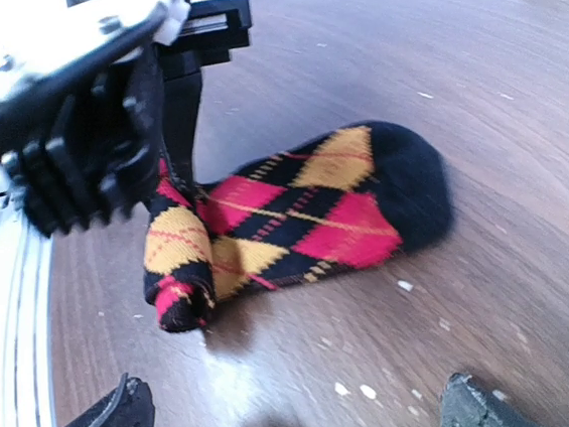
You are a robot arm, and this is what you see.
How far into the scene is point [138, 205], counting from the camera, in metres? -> Somewhere near 0.226 metres.
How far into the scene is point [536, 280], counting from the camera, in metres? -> Somewhere near 0.100 metres.
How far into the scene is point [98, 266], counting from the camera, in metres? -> Somewhere near 0.205 metres.
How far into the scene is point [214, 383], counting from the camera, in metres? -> Somewhere near 0.127 metres.
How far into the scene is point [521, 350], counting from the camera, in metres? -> Somewhere near 0.089 metres.
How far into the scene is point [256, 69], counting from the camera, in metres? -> Somewhere near 0.282 metres.
